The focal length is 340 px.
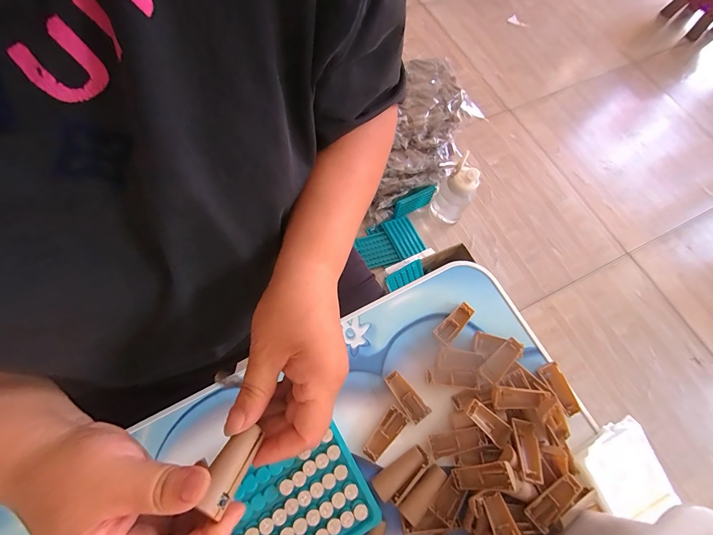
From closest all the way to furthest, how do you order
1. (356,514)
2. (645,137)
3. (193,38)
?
(193,38), (356,514), (645,137)

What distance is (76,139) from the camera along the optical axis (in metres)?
0.171

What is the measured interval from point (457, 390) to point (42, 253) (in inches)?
12.92

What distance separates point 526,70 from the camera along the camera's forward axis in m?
1.247

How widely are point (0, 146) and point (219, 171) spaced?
95 millimetres

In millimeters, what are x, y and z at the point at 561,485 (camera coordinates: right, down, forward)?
(174, 184, 285)

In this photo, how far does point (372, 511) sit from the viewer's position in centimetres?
27.7

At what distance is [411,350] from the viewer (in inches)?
13.44

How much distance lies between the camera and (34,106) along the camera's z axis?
15.7 cm

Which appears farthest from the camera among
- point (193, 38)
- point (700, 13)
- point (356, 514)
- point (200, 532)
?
point (700, 13)

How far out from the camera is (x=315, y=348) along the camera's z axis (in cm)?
21.0

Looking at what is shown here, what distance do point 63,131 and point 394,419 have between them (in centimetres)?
31.1

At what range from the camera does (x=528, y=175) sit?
3.535 feet

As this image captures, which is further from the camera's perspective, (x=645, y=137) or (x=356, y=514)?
(x=645, y=137)

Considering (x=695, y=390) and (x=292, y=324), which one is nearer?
(x=292, y=324)

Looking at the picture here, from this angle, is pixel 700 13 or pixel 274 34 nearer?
pixel 274 34

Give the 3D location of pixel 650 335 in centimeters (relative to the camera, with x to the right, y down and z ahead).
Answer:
(77.7, 17.8, 89.0)

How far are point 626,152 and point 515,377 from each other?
1242mm

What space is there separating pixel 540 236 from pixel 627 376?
41.5 centimetres

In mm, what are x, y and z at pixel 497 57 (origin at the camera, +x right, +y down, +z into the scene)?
(534, -793, 1273)

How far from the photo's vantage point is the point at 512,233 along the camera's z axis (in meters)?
0.979

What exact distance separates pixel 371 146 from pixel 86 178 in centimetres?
20.7

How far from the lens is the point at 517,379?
32.5 centimetres
